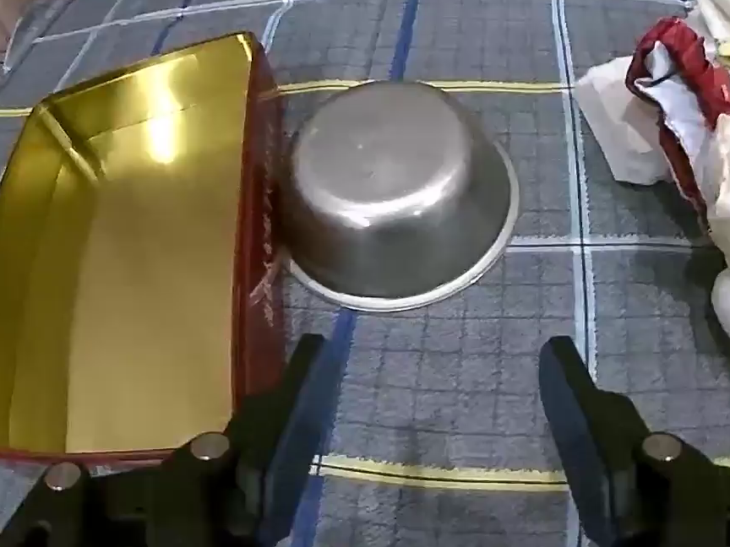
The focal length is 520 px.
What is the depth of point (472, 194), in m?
0.228
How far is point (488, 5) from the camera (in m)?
0.353
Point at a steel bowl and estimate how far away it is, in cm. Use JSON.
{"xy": [399, 201], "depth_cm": 21.5}
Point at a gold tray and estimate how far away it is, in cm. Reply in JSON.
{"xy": [122, 316], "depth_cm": 23.2}
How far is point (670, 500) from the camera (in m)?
0.061
